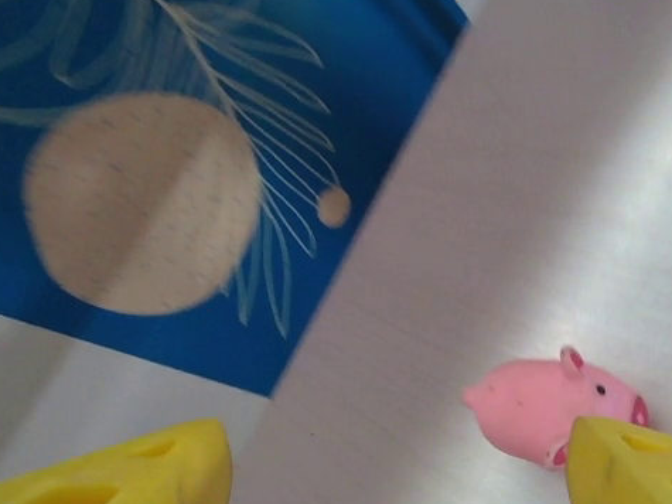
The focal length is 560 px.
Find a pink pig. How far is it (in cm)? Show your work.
Location: (553, 405)
Edges: (487, 438), (614, 375)
Size in pixels = sqrt((614 - 487)**2 + (438 - 375)**2) = 142 px
Real size ~ 4.1 cm
Distance from the camera = focal length * real size / size in pixels = 560 * 4.1 / 142 = 16.2 cm
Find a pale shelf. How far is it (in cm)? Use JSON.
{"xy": [671, 184], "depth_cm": 18.4}
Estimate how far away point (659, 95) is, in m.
0.200
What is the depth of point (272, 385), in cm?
53.7
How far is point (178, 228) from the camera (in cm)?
43.2
